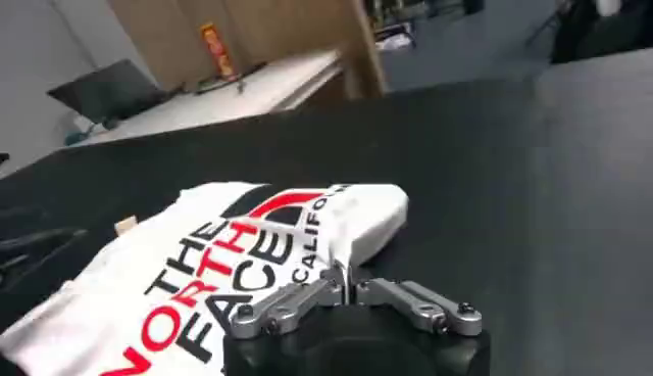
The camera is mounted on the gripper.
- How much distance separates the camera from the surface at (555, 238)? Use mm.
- 212 millimetres.
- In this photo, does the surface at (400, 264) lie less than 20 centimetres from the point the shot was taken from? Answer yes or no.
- No.
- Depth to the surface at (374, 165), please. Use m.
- 0.38 metres.
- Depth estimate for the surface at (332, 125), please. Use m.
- 0.55 metres.
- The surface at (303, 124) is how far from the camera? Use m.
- 0.60 metres.
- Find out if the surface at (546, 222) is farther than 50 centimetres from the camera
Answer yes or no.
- No.
